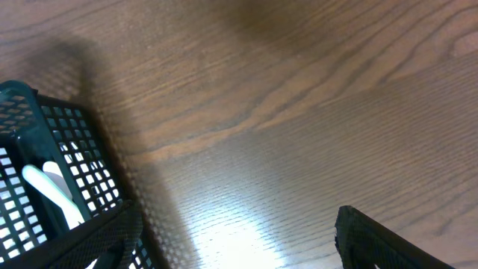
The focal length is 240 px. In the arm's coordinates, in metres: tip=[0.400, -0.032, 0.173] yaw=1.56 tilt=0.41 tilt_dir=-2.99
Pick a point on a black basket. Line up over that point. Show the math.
Black basket: at (48, 133)
Spot straight below the gripper: (248, 160)
Error right in the picture ≈ -0.167 m
Error up in the picture ≈ 0.032 m
Picture right, in the arm's axes = (cos(yaw), sin(yaw)) = (cos(1.56), sin(1.56)) = (0.011, 1.000)
Picture up, in the arm's axes = (-sin(yaw), cos(yaw)) = (-1.000, 0.011)
Move = error right * picture right + error up * picture up = -0.167 * (0.011, 1.000) + 0.032 * (-1.000, 0.011) = (-0.034, -0.167) m
Target = tip + move = (0.400, -0.032) + (-0.034, -0.167) = (0.366, -0.199) m
Length of the move = sqrt((-0.034)^2 + (-0.167)^2) = 0.170 m
Lined up already (within 0.02 m)? 0.170 >= 0.02, so no
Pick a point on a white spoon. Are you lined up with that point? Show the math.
White spoon: at (35, 176)
Spot straight below the gripper: (248, 160)
Error right in the picture ≈ -0.246 m
Error up in the picture ≈ -0.020 m
Picture right, in the arm's axes = (cos(yaw), sin(yaw)) = (cos(1.56), sin(1.56)) = (0.011, 1.000)
Picture up, in the arm's axes = (-sin(yaw), cos(yaw)) = (-1.000, 0.011)
Move = error right * picture right + error up * picture up = -0.246 * (0.011, 1.000) + (-0.020) * (-1.000, 0.011) = (0.017, -0.246) m
Target = tip + move = (0.400, -0.032) + (0.017, -0.246) = (0.417, -0.278) m
Length of the move = sqrt(0.017^2 + (-0.246)^2) = 0.247 m
Lined up (within 0.02 m)? 0.247 >= 0.02, so no
